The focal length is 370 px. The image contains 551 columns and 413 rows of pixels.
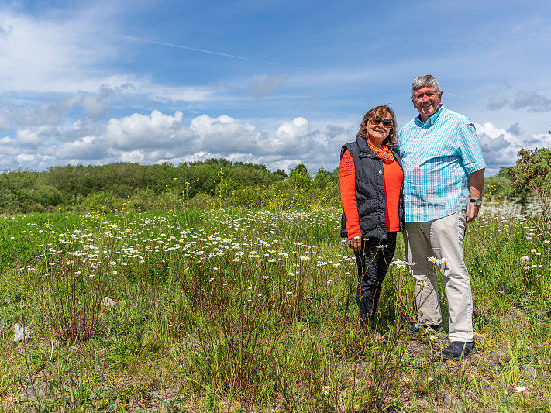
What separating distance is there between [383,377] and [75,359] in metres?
2.28

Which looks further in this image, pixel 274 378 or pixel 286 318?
pixel 286 318

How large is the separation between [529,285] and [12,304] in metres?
5.94

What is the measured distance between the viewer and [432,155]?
289 centimetres

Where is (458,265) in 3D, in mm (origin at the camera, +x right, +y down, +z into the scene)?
(1486, 479, 2917)

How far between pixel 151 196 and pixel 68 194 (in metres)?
9.18

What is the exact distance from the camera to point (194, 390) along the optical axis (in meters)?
2.47

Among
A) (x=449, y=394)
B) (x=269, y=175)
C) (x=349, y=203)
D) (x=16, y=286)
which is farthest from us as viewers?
(x=269, y=175)

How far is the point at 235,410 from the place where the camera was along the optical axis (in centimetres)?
226

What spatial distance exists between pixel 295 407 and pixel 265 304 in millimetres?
1060

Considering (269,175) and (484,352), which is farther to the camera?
(269,175)

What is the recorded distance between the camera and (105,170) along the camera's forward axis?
115 ft

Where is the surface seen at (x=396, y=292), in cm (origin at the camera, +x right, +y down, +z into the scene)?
(129, 91, 384)

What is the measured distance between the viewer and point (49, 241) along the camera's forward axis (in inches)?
232

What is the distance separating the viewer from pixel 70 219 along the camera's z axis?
7920 millimetres

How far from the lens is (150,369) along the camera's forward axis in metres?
2.76

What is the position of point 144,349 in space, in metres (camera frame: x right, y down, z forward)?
(-1.06, 1.16, 3.00)

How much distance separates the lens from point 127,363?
9.40 ft

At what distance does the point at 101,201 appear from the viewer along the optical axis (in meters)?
21.2

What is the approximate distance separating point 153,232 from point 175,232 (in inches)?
15.7

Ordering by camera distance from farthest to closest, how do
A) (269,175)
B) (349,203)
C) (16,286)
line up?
(269,175) → (16,286) → (349,203)

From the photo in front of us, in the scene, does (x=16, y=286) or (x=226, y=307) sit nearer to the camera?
(x=226, y=307)

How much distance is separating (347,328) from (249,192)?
44.9ft
